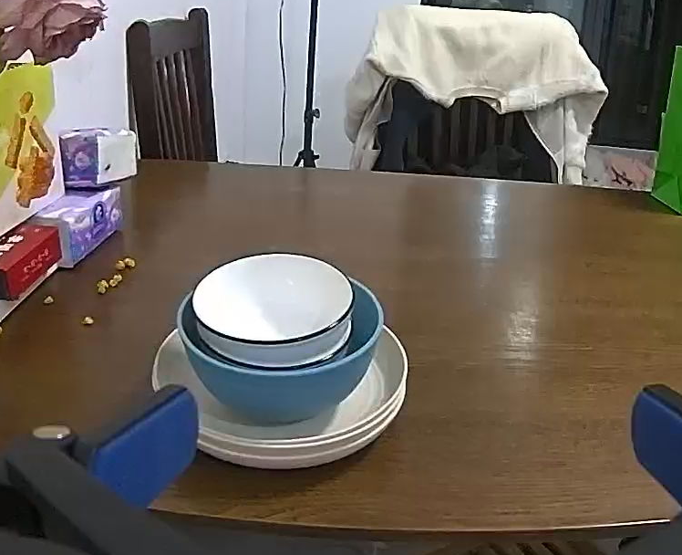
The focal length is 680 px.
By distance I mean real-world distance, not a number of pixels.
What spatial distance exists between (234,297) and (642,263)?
23.16 inches

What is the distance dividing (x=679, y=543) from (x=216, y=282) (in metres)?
0.46

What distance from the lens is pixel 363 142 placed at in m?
1.86

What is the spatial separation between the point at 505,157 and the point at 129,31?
111.5 cm

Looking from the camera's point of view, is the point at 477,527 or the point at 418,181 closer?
the point at 477,527

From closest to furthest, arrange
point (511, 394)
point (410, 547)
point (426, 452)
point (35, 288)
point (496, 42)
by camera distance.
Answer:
1. point (410, 547)
2. point (426, 452)
3. point (511, 394)
4. point (35, 288)
5. point (496, 42)

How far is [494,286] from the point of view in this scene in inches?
30.56

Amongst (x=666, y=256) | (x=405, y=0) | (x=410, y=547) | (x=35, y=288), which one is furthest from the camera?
(x=405, y=0)

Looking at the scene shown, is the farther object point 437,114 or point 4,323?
point 437,114

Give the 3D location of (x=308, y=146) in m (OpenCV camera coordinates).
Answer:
(-0.112, -0.437, 2.257)

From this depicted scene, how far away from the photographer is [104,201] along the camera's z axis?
812 millimetres

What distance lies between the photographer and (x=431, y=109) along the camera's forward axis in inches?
71.57

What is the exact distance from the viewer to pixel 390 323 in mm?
691

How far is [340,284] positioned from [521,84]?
1.46 meters

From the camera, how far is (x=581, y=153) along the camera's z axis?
6.106 ft

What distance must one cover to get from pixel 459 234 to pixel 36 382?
58.5cm

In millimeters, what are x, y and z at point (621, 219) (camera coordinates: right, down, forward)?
(434, -87, 992)

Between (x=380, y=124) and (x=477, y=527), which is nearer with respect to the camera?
(x=477, y=527)

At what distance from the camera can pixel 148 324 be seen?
2.189 feet

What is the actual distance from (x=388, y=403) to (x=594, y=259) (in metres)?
0.48

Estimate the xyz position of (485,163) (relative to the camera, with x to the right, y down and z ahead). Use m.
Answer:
(0.402, -0.316, 1.851)

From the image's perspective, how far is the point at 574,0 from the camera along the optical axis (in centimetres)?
232.2

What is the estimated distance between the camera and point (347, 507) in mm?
455
